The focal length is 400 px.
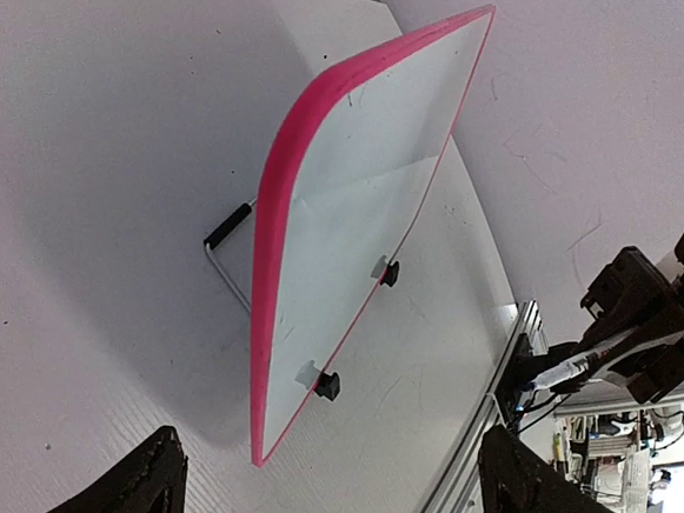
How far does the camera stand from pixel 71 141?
9.32 inches

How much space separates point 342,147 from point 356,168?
0.026 meters

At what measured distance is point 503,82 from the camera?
2.194 ft

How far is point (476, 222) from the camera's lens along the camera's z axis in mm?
717

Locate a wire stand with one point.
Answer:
[230, 222]

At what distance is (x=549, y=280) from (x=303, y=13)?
679 mm

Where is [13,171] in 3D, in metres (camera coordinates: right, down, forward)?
(-0.221, -0.056, 0.202)

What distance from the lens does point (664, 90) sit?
498mm

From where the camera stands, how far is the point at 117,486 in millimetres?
62

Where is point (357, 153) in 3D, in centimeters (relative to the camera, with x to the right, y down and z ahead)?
(0.5, -3.2, 12.2)

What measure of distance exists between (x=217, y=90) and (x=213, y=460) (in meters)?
0.325

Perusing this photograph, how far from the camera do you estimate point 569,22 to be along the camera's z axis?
0.553m

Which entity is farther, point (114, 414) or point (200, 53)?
point (200, 53)

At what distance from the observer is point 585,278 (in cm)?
70.9

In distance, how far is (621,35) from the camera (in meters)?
0.508

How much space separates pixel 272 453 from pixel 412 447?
0.209 m

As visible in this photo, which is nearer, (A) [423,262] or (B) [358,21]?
(A) [423,262]

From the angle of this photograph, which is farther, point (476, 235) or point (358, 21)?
point (476, 235)
